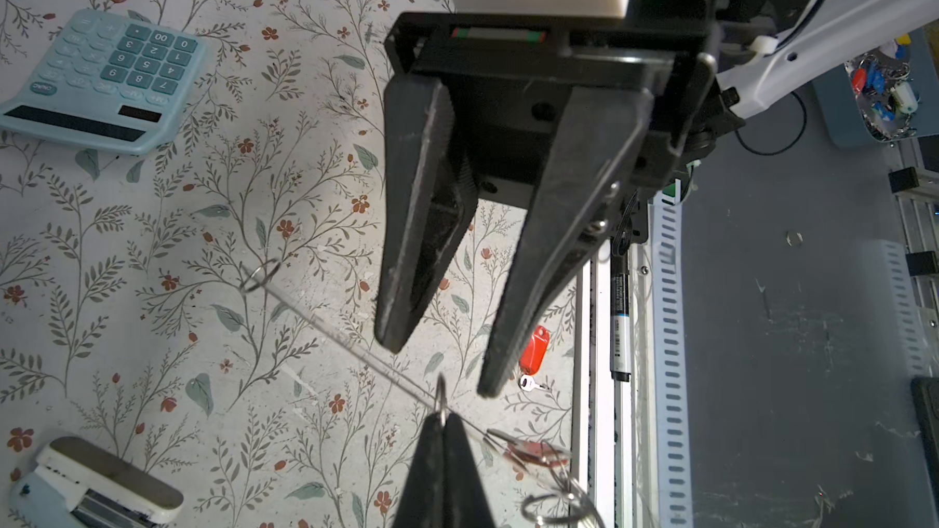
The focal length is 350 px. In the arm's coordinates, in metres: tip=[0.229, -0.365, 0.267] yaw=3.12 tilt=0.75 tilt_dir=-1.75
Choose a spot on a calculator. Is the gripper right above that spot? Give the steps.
Calculator: pixel (103, 95)
Spot straight below the gripper: (396, 368)
Gap right in the picture ≈ -0.274 m
Gap up in the picture ≈ 0.225 m
Picture right, in the arm's axes = (cos(yaw), sin(yaw)) = (cos(3.12), sin(3.12)) = (-1.000, 0.022)
Picture up, in the arm's axes = (-sin(yaw), cos(yaw)) = (-0.022, -1.000)
Move = gap right × picture right + gap up × picture up = -0.274 × (-1.000, 0.022) + 0.225 × (-0.022, -1.000) = (0.269, -0.231) m
Goal = tip + move = (0.229, -0.365) + (0.269, -0.231) = (0.498, -0.596) m
Length of the move = √(0.269² + (-0.231)²) = 0.355 m
Lined up (within 0.02 m)? 0.355 ≥ 0.02, so no
